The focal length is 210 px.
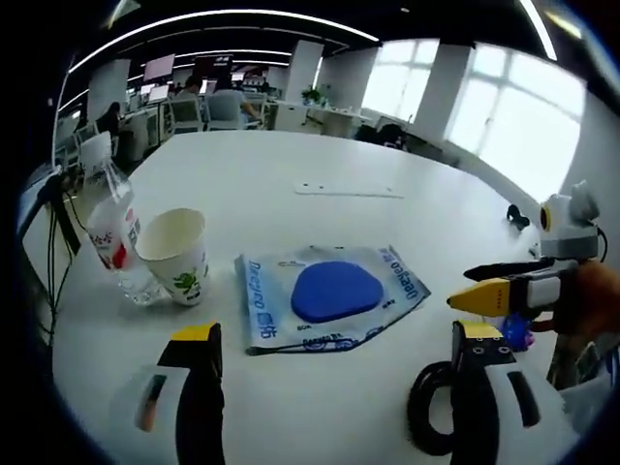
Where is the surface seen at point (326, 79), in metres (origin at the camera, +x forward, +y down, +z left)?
(4.798, -4.770, 0.103)

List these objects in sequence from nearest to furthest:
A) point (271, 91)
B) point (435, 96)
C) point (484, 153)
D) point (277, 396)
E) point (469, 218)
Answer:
point (277, 396), point (469, 218), point (484, 153), point (435, 96), point (271, 91)

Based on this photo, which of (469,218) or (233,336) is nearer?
(233,336)

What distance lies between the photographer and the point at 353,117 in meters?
2.84

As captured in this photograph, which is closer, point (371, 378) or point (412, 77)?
point (371, 378)

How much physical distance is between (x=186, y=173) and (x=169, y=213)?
31.1 cm

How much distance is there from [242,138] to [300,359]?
754mm

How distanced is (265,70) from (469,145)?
211.43 inches

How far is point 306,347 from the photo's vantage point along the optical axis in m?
0.17

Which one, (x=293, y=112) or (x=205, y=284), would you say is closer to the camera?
(x=205, y=284)

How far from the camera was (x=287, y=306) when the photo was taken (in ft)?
0.66

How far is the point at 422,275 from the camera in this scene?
29.6 cm

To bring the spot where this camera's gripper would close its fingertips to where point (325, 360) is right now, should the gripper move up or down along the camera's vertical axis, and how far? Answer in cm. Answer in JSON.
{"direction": "down", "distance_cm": 6.5}

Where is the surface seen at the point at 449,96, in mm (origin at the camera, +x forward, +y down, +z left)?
(1992, -2006, -1683)

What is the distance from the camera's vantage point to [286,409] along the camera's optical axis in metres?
0.12

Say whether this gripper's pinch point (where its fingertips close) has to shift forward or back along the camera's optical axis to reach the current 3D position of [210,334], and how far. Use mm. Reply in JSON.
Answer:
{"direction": "back", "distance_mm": 43}

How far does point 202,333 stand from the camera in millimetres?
80

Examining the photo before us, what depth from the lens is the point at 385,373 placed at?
0.552 feet

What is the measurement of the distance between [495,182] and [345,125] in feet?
7.97

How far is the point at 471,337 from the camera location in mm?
75

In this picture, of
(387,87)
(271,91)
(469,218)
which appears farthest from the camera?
(271,91)

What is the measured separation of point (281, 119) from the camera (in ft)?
8.35

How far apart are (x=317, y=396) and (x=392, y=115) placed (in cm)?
406.6

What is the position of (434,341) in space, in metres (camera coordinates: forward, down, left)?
(0.206, 0.126, -0.128)

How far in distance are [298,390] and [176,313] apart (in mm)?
145

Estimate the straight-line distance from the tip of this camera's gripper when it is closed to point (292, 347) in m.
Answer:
0.07

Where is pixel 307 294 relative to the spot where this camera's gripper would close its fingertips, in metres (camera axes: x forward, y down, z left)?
(0.089, 0.008, 0.022)
